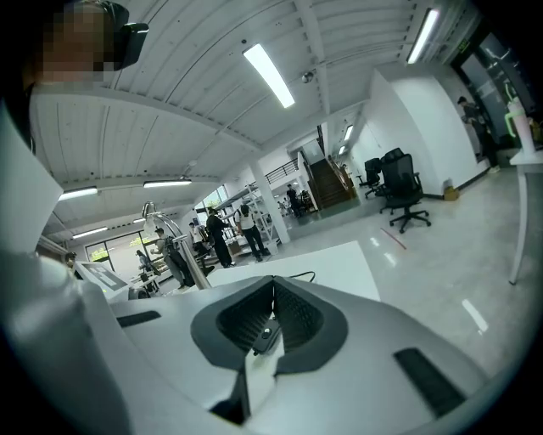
front-most of pixel (x=300, y=110), pixel (x=326, y=283): pixel (x=326, y=283)
front-most of pixel (x=194, y=158), pixel (x=365, y=225): pixel (x=365, y=225)
front-most of pixel (x=193, y=177), pixel (x=282, y=111): pixel (x=282, y=111)
spatial distance pixel (x=282, y=111) to pixel (x=194, y=158) (m): 2.31
pixel (x=383, y=219) depth (m): 2.05
pixel (x=365, y=225) / pixel (x=300, y=110) distance (m): 2.91
